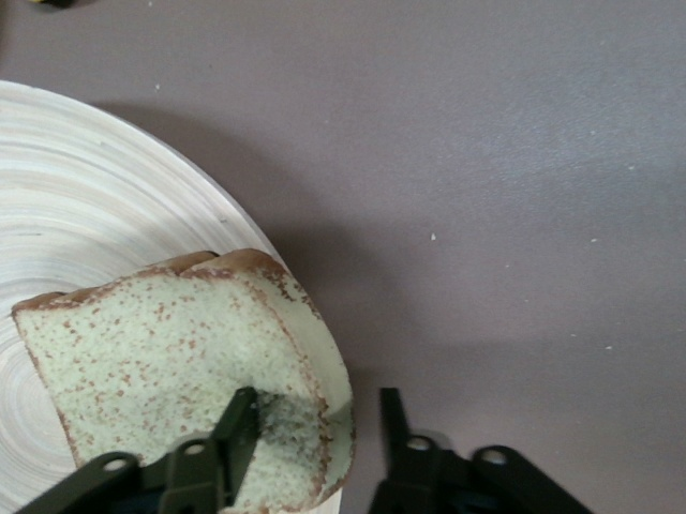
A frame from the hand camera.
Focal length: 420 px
How far off is pixel (271, 194) from whoever took this picture?
Options: 7.8 centimetres | 19.7 centimetres | 12.4 centimetres
Answer: 19.7 centimetres
How far off is the bread @ (161, 344) from whoever took this picture?
Options: 32.4 centimetres | 16.5 centimetres
Answer: 16.5 centimetres
How far off is pixel (301, 373) from whoever took this picture?
Options: 8.1 centimetres | 14.2 centimetres | 25.1 centimetres | 4.6 centimetres
Answer: 14.2 centimetres
